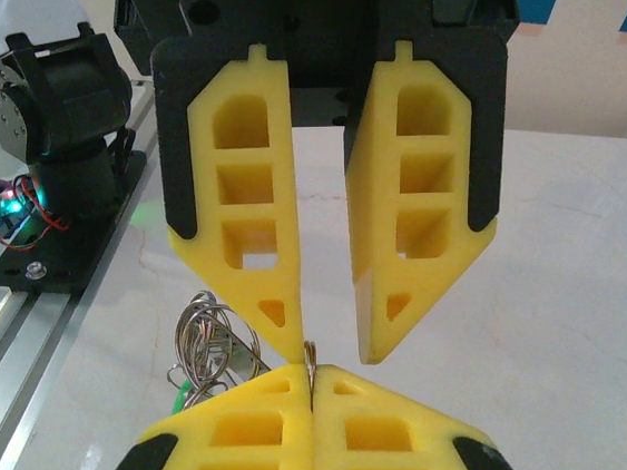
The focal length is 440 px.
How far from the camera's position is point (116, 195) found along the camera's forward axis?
391 mm

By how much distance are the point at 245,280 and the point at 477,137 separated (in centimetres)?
5.4

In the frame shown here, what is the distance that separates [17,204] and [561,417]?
444 millimetres

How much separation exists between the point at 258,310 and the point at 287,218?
0.02 meters

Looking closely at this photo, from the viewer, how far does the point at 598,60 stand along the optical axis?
2.104 ft

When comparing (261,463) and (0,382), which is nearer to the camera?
(261,463)

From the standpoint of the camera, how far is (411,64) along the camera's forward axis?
8.5 centimetres

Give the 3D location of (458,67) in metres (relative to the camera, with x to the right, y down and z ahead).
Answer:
(0.028, -0.033, 0.085)

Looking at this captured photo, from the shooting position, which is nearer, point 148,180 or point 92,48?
point 92,48

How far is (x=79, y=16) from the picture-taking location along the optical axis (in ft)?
0.98

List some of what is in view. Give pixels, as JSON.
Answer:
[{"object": "thin silvery keyring", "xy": [310, 352]}, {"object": "green tag", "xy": [182, 398]}]

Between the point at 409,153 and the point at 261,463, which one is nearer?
the point at 261,463

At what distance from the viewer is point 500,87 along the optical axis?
86 mm

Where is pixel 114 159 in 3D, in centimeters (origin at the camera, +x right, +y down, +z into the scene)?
(-20.1, -7.6, 43.6)

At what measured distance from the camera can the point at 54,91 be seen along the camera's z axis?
28.6 cm

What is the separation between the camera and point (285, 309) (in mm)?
89

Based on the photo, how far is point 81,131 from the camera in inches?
12.24

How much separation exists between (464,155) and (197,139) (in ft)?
0.17
